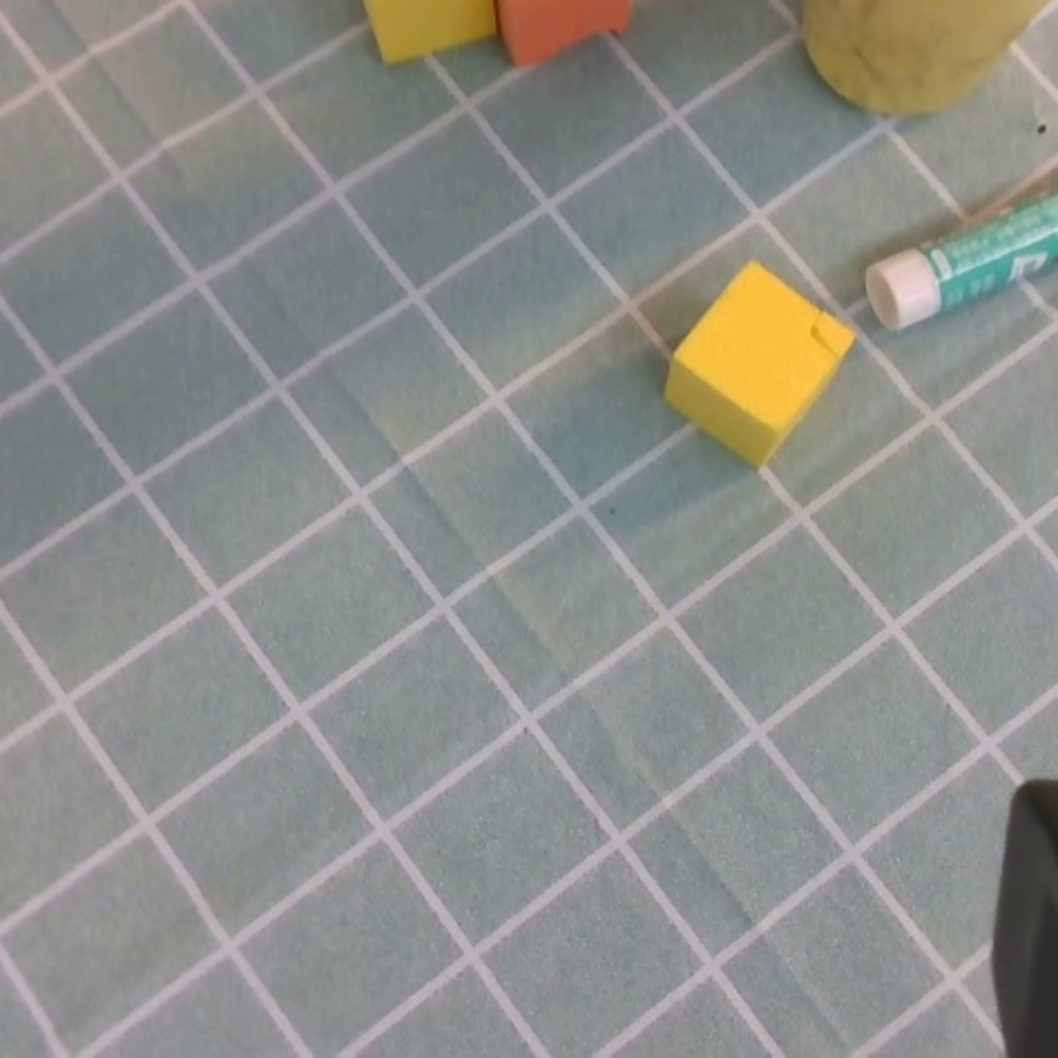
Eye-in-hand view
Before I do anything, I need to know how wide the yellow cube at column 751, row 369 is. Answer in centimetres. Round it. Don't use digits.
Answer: four centimetres
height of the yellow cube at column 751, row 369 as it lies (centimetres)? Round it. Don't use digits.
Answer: four centimetres
